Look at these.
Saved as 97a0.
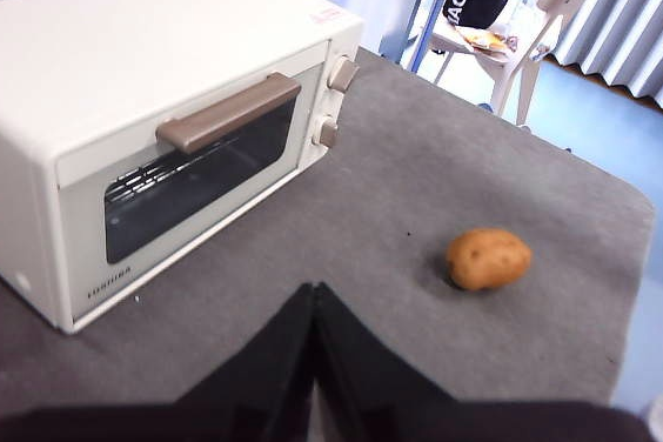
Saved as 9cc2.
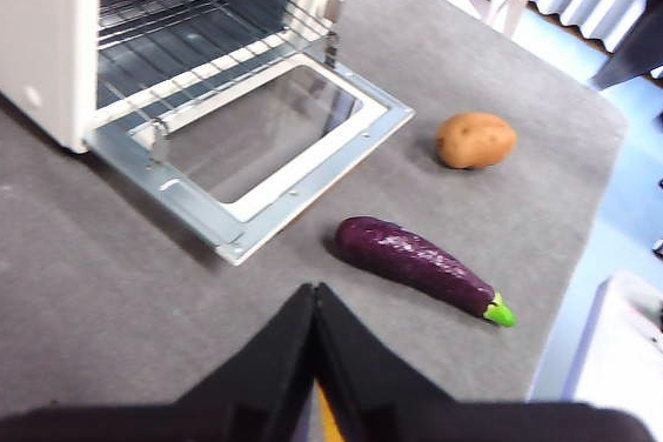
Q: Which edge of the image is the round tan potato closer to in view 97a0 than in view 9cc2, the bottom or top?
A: bottom
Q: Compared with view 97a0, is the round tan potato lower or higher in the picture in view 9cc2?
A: higher
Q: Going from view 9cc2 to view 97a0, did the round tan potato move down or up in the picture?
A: down
